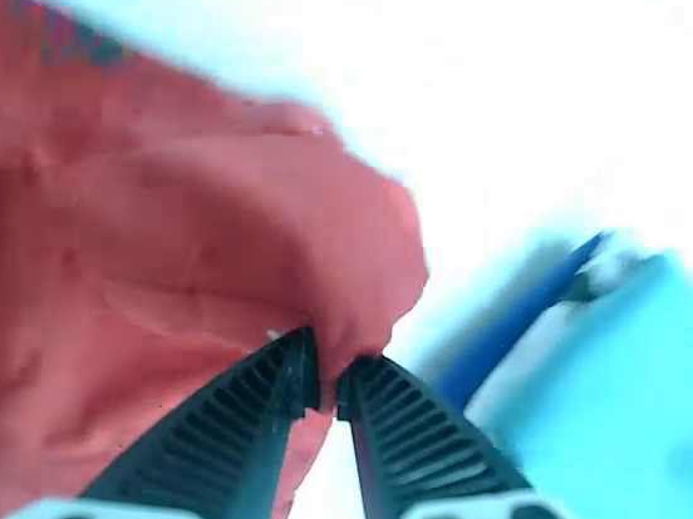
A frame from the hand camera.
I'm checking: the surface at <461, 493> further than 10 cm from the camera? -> no
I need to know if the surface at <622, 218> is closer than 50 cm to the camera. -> yes
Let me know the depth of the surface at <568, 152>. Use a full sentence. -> Looking through the camera, the surface at <568, 152> is about 30.5 cm away.
